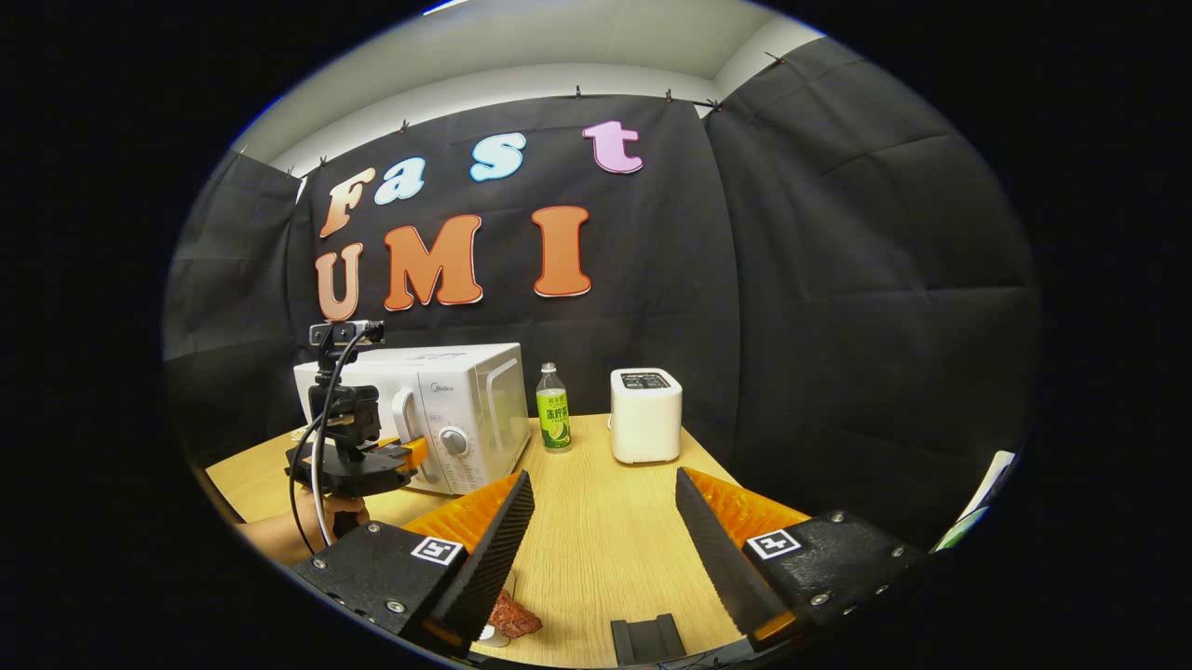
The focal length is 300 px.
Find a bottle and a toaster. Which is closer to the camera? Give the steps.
Bottle: pixel (552, 421), depth ≈ 55.6 cm
Toaster: pixel (644, 416), depth ≈ 46.8 cm
Comparison: 46.8 < 55.6
Closer: toaster
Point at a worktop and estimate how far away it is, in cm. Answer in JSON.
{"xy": [605, 520], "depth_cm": 33.6}
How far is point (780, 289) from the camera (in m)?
0.689
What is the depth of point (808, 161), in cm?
48.8
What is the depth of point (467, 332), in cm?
81.0
